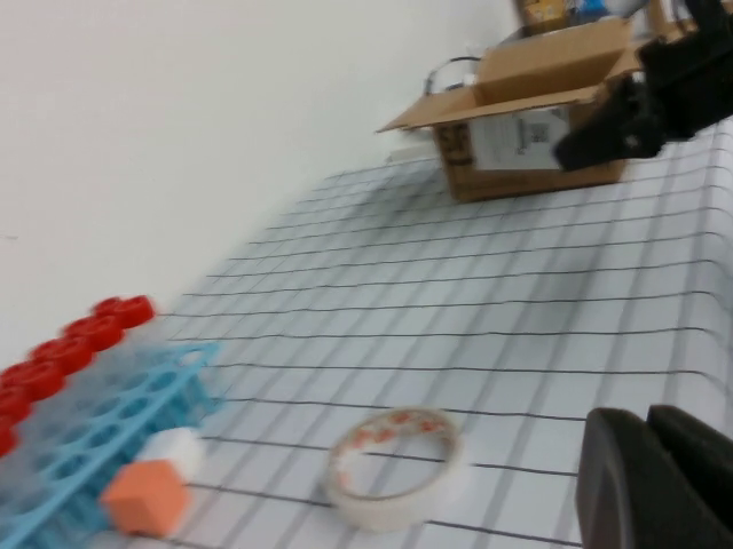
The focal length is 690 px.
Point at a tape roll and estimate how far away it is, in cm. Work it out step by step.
Location: (378, 514)
Edges: (327, 494), (463, 445)
Apparent size = sqrt((463 - 327)**2 + (494 - 445)**2) = 145 px
Real size ~ 8.7 cm
Depth = focal length * real size / apparent size = 690 * 8.7 / 145 = 41.4 cm
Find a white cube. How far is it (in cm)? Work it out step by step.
Location: (181, 446)
Edges: (150, 438), (203, 461)
Apparent size = sqrt((203 - 150)**2 + (461 - 438)**2) = 58 px
Real size ~ 4.2 cm
Depth = focal length * real size / apparent size = 690 * 4.2 / 58 = 50.0 cm
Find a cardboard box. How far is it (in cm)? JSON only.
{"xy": [497, 128], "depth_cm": 76.8}
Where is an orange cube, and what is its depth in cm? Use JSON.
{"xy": [146, 500], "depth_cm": 44.8}
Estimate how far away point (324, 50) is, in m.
1.22
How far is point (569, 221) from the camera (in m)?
0.71
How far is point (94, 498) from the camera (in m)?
0.49
